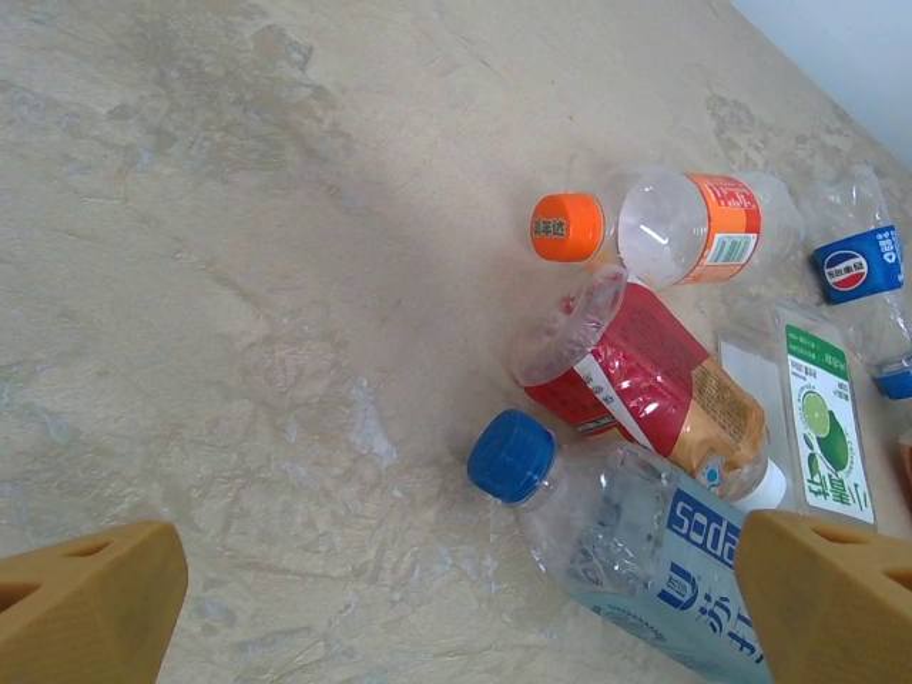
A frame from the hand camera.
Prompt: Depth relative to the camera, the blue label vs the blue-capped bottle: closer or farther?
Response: Farther.

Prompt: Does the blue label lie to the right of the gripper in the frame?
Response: Yes.

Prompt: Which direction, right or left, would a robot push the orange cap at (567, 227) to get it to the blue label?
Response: Right.

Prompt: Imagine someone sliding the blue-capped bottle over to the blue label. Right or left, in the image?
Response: Right.

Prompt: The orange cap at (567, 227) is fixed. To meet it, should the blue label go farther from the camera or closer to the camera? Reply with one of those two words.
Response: Closer.

